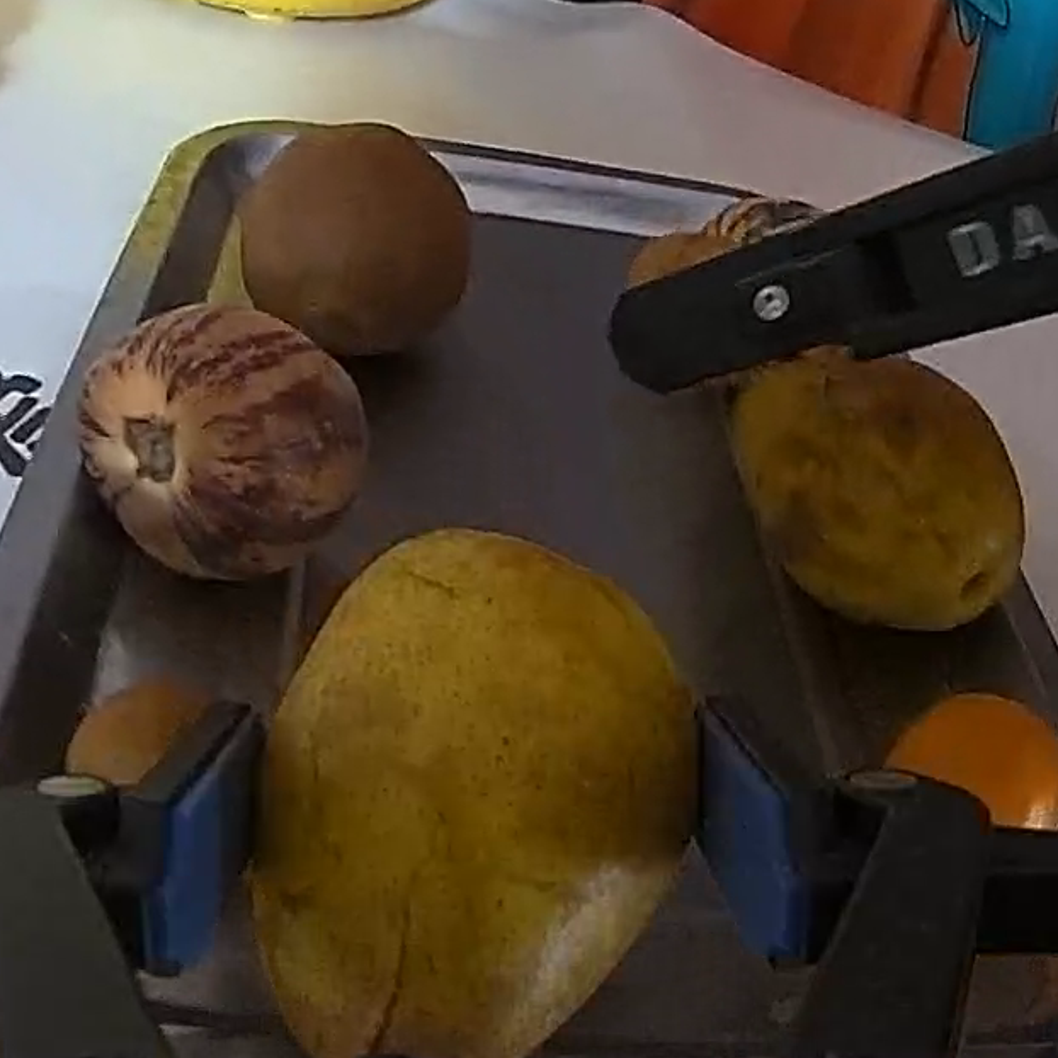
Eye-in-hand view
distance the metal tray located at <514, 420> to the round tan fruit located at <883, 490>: 9.8 cm
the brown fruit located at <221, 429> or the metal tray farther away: the metal tray
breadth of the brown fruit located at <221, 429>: 5.0 cm
